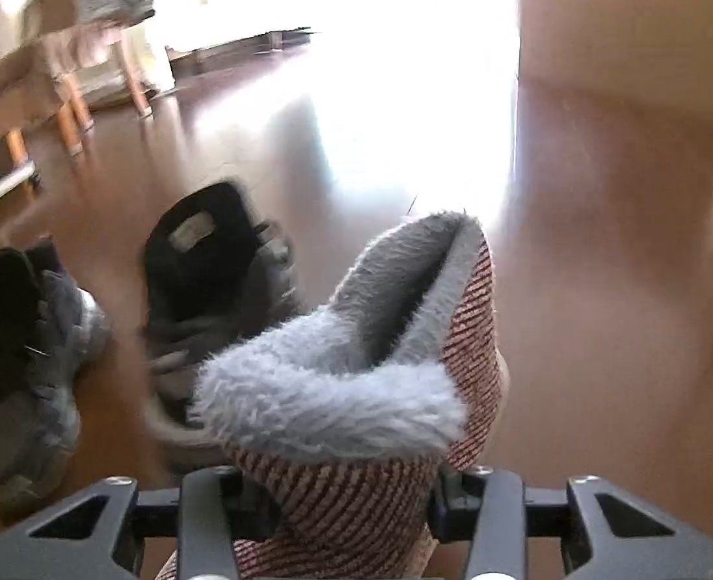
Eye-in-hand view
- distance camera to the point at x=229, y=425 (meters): 0.078
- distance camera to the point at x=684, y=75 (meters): 1.132
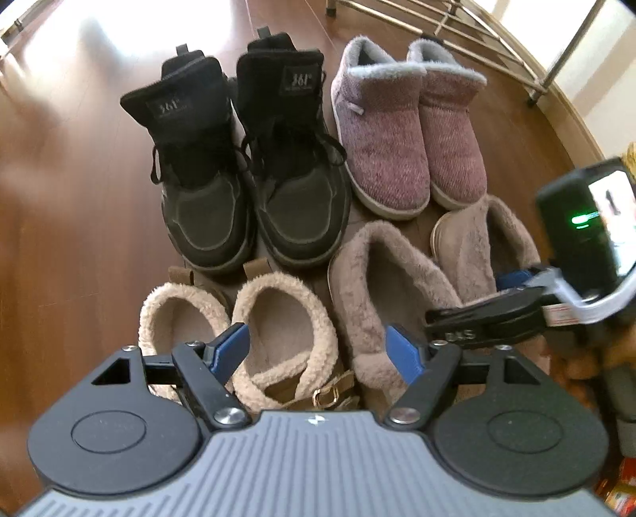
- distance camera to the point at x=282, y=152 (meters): 0.271
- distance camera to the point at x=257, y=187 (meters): 0.277
